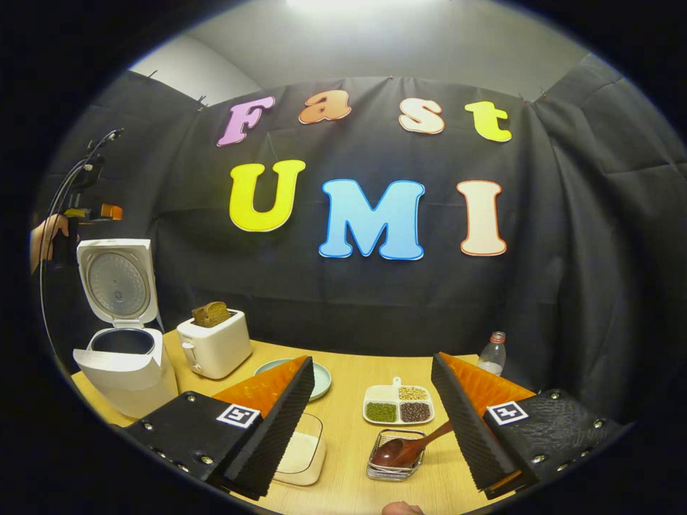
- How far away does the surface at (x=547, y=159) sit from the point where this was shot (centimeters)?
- approximately 55.4cm
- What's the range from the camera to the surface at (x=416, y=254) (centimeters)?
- approximately 69.1cm
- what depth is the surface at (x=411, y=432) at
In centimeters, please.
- approximately 30.8cm
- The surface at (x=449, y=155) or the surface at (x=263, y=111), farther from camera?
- the surface at (x=263, y=111)
